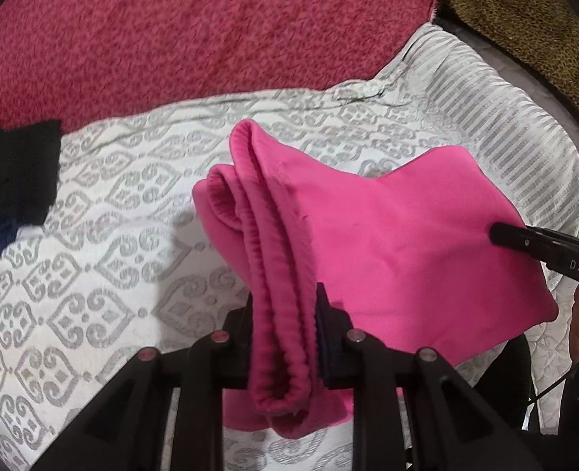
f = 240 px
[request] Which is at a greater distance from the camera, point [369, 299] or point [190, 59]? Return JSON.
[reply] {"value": "point [190, 59]"}
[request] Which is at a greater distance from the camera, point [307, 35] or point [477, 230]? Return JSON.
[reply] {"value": "point [307, 35]"}
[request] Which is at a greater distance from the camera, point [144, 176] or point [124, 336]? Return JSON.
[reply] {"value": "point [144, 176]"}
